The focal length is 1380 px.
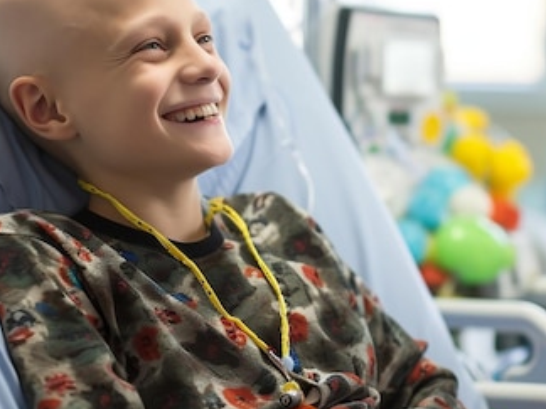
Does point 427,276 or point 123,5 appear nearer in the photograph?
point 123,5

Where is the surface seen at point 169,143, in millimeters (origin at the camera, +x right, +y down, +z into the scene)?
(-107, -63, 1420)

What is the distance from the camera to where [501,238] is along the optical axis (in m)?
2.30

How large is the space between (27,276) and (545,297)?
1.17 m

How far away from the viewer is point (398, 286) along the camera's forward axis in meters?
1.77

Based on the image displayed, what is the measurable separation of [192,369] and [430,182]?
3.75ft

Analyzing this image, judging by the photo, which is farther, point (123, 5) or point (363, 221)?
point (363, 221)

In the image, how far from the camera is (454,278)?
230cm

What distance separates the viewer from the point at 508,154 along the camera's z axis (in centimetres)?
265

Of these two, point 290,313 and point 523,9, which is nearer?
point 290,313

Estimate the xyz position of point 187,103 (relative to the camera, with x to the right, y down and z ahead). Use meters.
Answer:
(-0.09, -0.11, 1.44)

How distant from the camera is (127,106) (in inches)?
55.8

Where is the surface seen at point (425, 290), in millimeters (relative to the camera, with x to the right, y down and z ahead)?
(197, 111, 1784)

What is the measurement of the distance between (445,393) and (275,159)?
1.46 feet

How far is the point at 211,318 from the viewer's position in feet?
4.55

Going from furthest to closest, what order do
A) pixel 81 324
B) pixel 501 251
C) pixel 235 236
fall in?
pixel 501 251 > pixel 235 236 > pixel 81 324

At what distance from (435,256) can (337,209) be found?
0.55 metres

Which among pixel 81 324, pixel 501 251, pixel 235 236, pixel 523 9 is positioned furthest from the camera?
pixel 523 9

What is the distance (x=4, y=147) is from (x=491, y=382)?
0.73 meters

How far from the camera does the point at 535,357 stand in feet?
6.59

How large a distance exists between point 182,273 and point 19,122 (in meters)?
0.27

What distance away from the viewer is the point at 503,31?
16.3 ft

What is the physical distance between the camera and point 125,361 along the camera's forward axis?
52.0 inches
